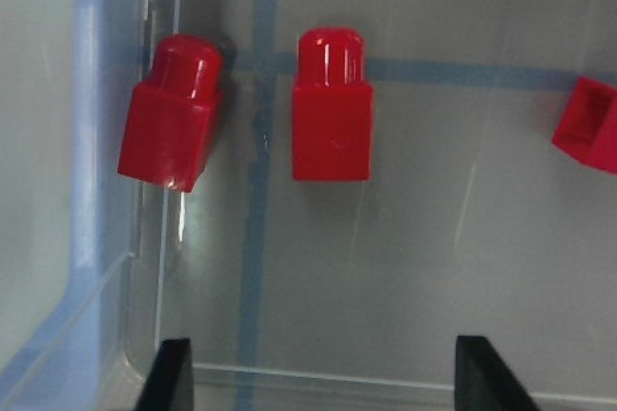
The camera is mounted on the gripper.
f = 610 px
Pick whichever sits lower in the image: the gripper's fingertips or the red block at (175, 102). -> In the image, the gripper's fingertips appear lower than the red block at (175, 102).
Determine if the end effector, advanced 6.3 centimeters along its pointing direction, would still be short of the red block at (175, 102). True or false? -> true
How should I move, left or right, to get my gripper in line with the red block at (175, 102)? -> It's left for the red block at (175, 102).
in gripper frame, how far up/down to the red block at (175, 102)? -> Move 6.5 centimeters up.
